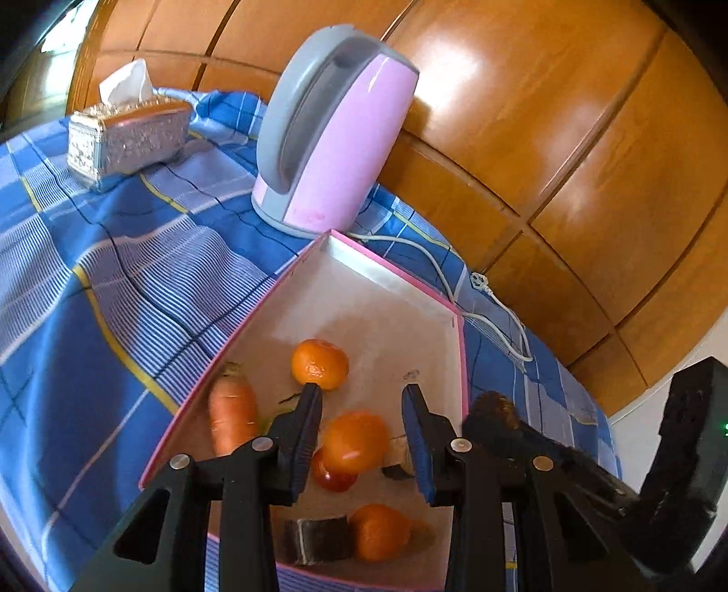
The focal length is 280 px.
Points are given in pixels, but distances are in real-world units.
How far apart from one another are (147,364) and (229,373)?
62 mm

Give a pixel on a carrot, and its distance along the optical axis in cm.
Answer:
(230, 417), 13.0 cm

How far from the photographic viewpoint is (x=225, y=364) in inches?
6.11

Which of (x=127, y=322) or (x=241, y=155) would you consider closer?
(x=127, y=322)

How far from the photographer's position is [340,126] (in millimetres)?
226

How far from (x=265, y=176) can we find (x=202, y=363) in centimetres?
17.9

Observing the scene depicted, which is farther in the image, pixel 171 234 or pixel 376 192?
pixel 376 192

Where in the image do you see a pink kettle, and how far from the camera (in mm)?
(328,137), 232 mm

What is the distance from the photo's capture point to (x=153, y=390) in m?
0.13

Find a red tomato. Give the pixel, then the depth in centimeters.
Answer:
(332, 476), 14.1 centimeters

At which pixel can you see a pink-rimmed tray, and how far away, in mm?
[456, 328], 309 mm

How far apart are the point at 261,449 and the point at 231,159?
450mm

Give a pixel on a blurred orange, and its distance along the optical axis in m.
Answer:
(355, 442), 0.130 m

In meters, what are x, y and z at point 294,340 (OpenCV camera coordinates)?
(-0.053, 0.019, 0.218)

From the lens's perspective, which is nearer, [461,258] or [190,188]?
[190,188]

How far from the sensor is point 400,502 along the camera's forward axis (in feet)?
0.55

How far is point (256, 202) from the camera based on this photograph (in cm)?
30.2

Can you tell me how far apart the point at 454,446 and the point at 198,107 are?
2.332 ft

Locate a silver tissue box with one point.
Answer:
(128, 137)

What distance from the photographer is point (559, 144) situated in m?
0.32

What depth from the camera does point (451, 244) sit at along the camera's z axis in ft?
1.62

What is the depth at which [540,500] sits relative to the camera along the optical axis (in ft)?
0.16

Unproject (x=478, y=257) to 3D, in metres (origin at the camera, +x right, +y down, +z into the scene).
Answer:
(0.228, -0.115, 0.500)
